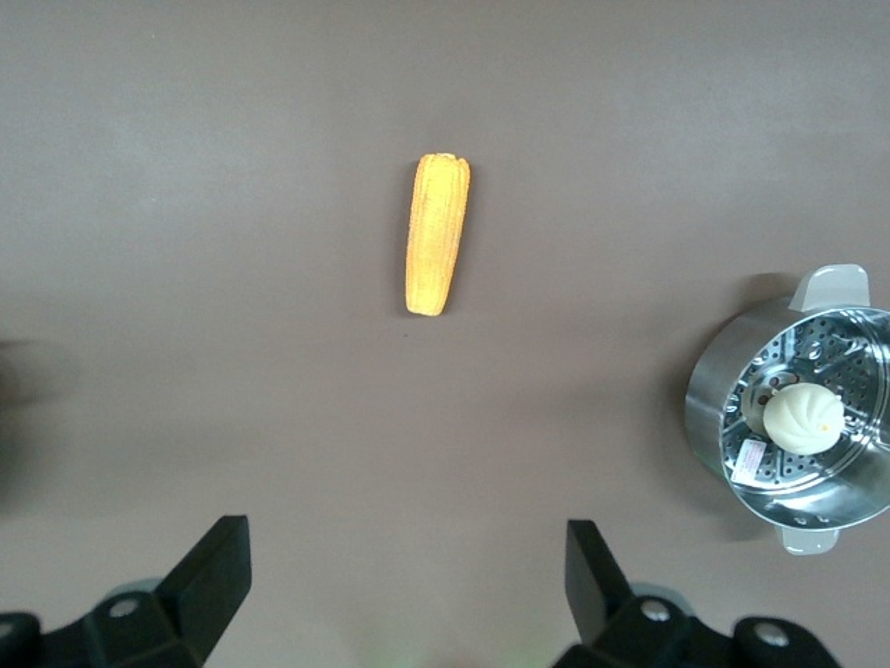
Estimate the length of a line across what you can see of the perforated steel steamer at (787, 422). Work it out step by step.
Actual size ≈ 26.9 cm
Edge pixels: (787, 298), (787, 550)
Size in pixels = 550 - 298 = 252 px
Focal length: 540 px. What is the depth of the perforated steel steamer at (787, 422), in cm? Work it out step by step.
Distance from the camera = focal length · actual size / size in pixels = 540 · 26.9 / 252 = 57.6 cm
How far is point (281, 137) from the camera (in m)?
0.53
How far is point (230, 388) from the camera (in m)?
0.58
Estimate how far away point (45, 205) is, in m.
0.53
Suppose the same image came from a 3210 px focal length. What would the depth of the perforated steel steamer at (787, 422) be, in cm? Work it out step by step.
Distance from the camera = focal length · actual size / size in pixels = 3210 · 26.9 / 252 = 342.7 cm
